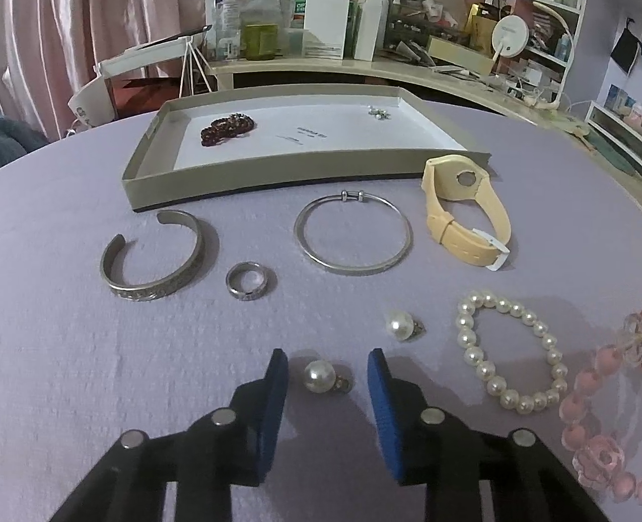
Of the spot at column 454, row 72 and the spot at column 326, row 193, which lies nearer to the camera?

spot at column 326, row 193

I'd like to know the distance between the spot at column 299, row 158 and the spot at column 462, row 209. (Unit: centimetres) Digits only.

12.5

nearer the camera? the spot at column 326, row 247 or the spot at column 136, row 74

spot at column 326, row 247

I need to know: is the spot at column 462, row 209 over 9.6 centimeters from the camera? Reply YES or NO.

YES

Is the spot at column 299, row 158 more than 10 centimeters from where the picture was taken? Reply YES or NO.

YES

